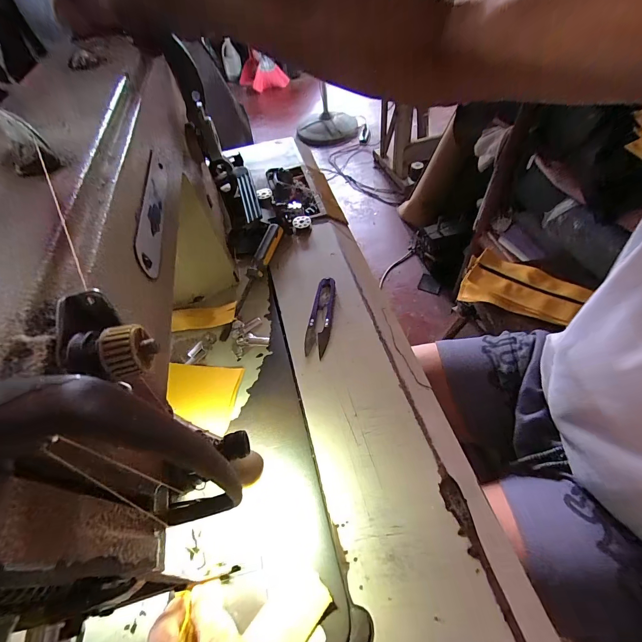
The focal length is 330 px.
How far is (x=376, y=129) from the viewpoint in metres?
2.291

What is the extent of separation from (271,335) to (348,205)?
1.647 m

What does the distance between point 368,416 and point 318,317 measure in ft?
0.392

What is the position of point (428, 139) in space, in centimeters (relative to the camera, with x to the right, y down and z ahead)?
(55.8, -94.9, 169.9)

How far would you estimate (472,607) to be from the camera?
20.4cm

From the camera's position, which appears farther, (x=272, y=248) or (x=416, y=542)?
(x=272, y=248)

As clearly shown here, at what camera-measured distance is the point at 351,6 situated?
0.304 meters

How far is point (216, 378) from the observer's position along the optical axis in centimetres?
31.8

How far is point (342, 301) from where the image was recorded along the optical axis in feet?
1.197

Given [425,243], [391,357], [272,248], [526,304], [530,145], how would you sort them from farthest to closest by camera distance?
[425,243] → [530,145] → [526,304] → [272,248] → [391,357]

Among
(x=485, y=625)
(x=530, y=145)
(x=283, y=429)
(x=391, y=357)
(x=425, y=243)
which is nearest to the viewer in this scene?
(x=485, y=625)

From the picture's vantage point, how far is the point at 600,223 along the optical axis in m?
0.649

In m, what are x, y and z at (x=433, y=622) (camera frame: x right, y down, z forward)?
(0.070, 0.186, 0.201)

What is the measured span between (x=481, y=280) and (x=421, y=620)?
26.21 inches

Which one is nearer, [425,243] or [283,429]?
[283,429]

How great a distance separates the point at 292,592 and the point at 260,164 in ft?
1.886

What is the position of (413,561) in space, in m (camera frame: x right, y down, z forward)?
(0.062, 0.161, 0.219)

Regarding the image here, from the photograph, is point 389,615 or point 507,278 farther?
point 507,278

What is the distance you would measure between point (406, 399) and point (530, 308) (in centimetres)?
54.5

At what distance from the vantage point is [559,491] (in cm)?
36.9

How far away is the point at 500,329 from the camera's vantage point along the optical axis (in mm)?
690

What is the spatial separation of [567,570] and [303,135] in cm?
254.5

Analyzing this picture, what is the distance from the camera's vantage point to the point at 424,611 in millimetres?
204
